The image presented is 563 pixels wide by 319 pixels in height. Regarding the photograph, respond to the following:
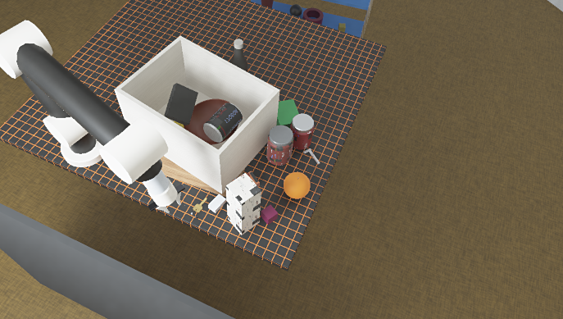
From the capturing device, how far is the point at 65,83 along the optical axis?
1.105 metres

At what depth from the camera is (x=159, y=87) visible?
151.5 cm

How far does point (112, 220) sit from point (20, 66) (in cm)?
130.1

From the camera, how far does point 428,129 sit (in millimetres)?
2786

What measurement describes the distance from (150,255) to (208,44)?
108.7 cm

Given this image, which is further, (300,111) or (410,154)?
(410,154)

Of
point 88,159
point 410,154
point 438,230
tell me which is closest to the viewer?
point 88,159

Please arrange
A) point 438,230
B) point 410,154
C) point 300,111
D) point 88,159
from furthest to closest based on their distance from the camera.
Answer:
point 410,154 → point 438,230 → point 300,111 → point 88,159

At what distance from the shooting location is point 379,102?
2.877 m

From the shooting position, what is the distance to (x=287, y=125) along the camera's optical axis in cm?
152.7

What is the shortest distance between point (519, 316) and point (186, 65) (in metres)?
1.914

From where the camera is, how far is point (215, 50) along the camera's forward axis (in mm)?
1773

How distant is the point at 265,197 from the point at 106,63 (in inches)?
32.66

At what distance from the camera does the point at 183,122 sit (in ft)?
4.628

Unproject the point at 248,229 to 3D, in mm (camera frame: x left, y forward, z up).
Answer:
(99, 1355, -208)

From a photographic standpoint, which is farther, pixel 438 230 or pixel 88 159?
pixel 438 230

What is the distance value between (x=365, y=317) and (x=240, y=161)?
3.773 ft

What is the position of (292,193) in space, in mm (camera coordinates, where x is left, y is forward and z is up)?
(-32, 1385, -105)

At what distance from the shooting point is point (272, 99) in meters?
1.374

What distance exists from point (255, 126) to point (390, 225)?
1.308m

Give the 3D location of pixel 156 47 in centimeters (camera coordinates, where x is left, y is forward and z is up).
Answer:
(49.4, 175.9, 43.9)

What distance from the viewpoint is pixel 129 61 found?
67.25 inches
